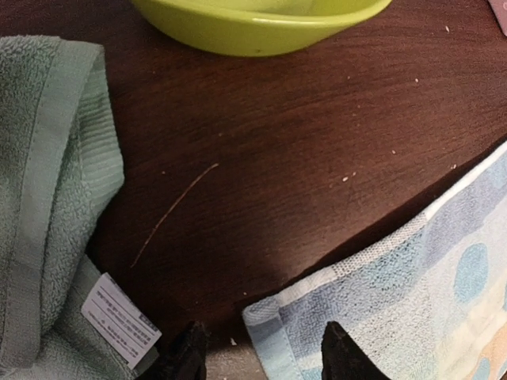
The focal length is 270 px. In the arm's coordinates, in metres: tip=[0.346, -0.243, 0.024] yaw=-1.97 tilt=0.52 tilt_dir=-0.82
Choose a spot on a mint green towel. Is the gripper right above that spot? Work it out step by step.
Mint green towel: at (62, 165)
Where the gripper would land: (255, 323)
Offset right in the image ~ -0.076 m
Offset up in the image ~ 0.064 m
Image right, in the arm's axes = (cos(yaw), sin(yaw)) = (cos(-1.97), sin(-1.97)) = (-0.389, -0.921)
Image up, in the arm's axes = (-sin(yaw), cos(yaw)) = (0.921, -0.389)
Move = offset right * image right + offset up * image up = -0.076 * (-0.389, -0.921) + 0.064 * (0.921, -0.389) = (0.089, 0.045) m
New position = tip + move = (0.346, -0.243) + (0.089, 0.045) = (0.435, -0.198) m
Distance to move = sqrt(0.089**2 + 0.045**2) = 0.100 m
Lined up (within 0.02 m)? 0.100 >= 0.02, so no
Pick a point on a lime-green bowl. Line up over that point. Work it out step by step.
Lime-green bowl: at (243, 28)
Where the gripper would land: (255, 323)
Offset right in the image ~ -0.014 m
Offset up in the image ~ 0.096 m
Image right, in the arm's axes = (cos(yaw), sin(yaw)) = (cos(-1.97), sin(-1.97)) = (-0.389, -0.921)
Image up, in the arm's axes = (-sin(yaw), cos(yaw)) = (0.921, -0.389)
Move = offset right * image right + offset up * image up = -0.014 * (-0.389, -0.921) + 0.096 * (0.921, -0.389) = (0.094, -0.024) m
New position = tip + move = (0.346, -0.243) + (0.094, -0.024) = (0.440, -0.267) m
Distance to move = sqrt(0.094**2 + (-0.024)**2) = 0.097 m
Lined up before moving (within 0.02 m)? 0.097 >= 0.02, so no
